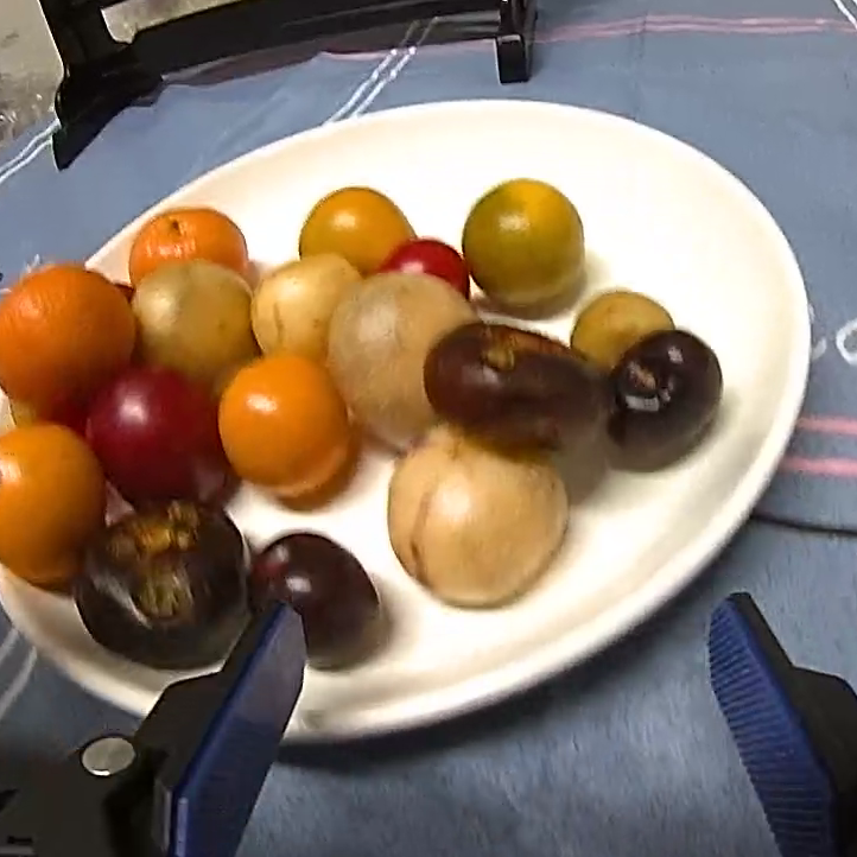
Which way the dark purple fruit located at [162, 581] moves to reach the plate located at [675, 227], left or right in the image: right.
camera-frame move from the dark brown fruit located at [510, 388] to the dark purple fruit located at [162, 581]: 3.0 inches left, 1.6 inches down and 0.0 inches forward
the dark purple fruit located at [162, 581] is the destination; in depth from the camera, the plate located at [675, 227] goes closer
the on-screen vertical direction for getting the dark purple fruit located at [162, 581] to the plate located at [675, 227] is up
